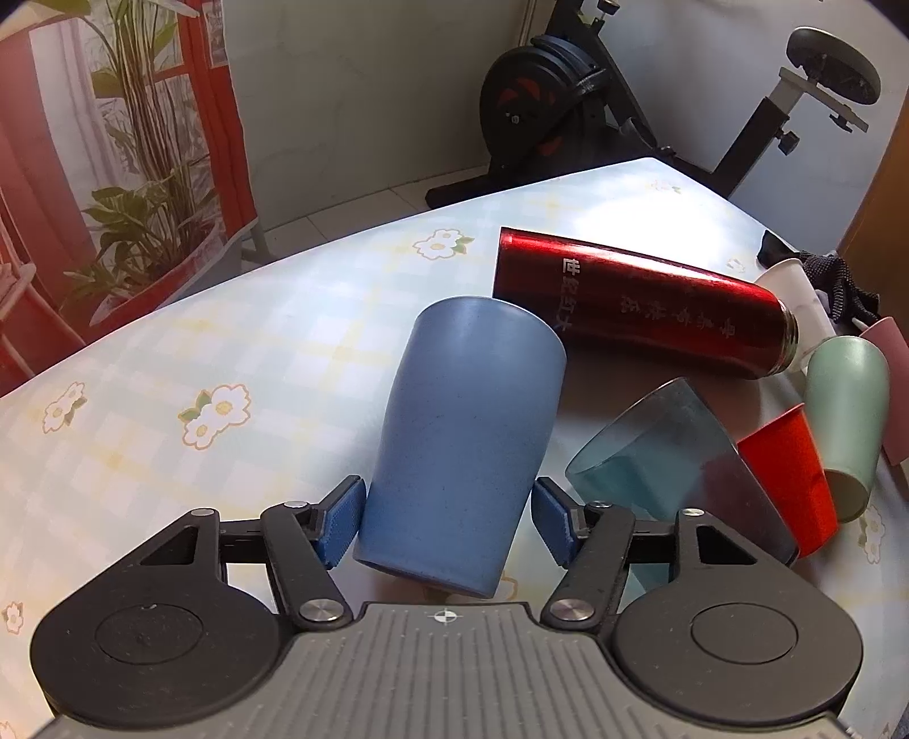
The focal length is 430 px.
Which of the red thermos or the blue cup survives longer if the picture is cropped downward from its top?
the blue cup
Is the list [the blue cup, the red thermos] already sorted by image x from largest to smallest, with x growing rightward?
no
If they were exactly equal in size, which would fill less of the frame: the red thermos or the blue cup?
the red thermos
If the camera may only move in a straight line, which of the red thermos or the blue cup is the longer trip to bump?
the red thermos
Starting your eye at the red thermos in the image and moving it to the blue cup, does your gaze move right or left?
left
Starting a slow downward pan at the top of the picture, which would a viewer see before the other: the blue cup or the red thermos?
the red thermos
